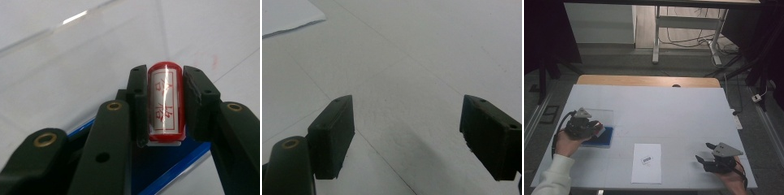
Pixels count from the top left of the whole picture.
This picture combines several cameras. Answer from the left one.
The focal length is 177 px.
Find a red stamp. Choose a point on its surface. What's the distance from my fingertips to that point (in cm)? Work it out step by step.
Where the fingertips would meet: pixel (160, 89), depth ≈ 10.8 cm
Red stamp: pixel (166, 99), depth ≈ 10.2 cm
Forward = object depth - fingertip depth = 10.2 - 10.8 = -0.6 cm
Right of the fingertips ≈ 0.3 cm
Down from the fingertips ≈ 0.6 cm
Distance = √(forward² + right² + down²) = √((-0.6)² + 0.3² + 0.6²) = 0.9 cm
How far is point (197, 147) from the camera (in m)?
0.15
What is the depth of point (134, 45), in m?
0.21
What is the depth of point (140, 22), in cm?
22.6
